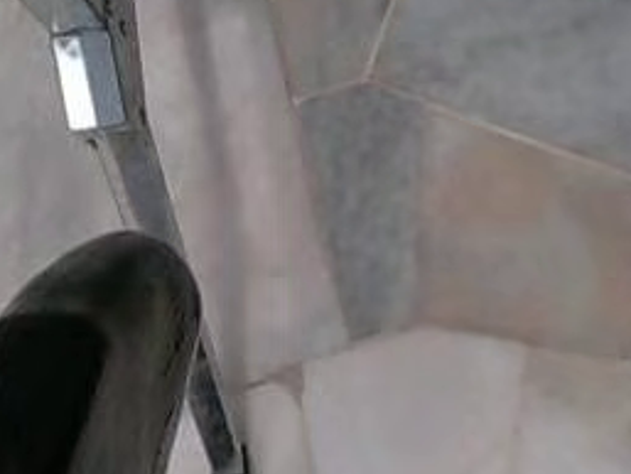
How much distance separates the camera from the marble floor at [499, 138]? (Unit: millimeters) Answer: 674 millimeters.
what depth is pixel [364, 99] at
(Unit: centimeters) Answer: 67.6 centimeters.
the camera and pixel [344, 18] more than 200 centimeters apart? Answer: No.
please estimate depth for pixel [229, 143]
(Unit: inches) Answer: 26.5 inches.
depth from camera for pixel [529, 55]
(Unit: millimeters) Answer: 678 millimeters.
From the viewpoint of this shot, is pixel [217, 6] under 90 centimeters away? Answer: Yes.
